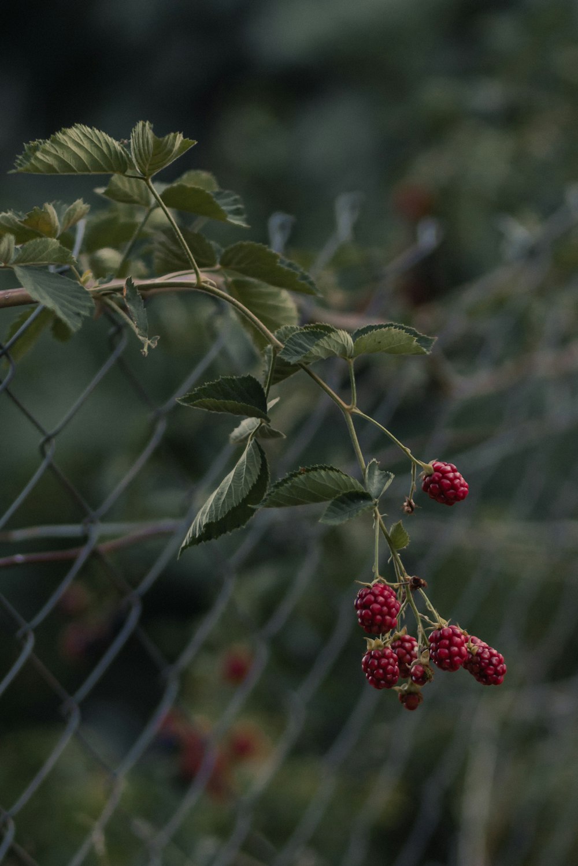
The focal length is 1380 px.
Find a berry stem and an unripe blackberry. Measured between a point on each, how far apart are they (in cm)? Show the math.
Berry stem: at (397, 441), depth ≈ 45.4 cm
Unripe blackberry: at (377, 609), depth ≈ 46.3 cm
Gap in the image plane ≈ 5.7 cm
Depth gap = 46.3 - 45.4 = 0.9 cm
Distance = sqrt(gap in the image plane^2 + depth gap^2) = sqrt(5.7^2 + 0.9^2) = 5.8 cm
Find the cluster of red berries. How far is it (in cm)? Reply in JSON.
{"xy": [406, 649], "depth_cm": 48.0}
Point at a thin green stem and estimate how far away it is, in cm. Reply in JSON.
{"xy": [175, 230], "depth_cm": 49.8}
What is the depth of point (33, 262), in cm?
49.0
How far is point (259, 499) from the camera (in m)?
0.492
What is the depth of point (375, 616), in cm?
46.3
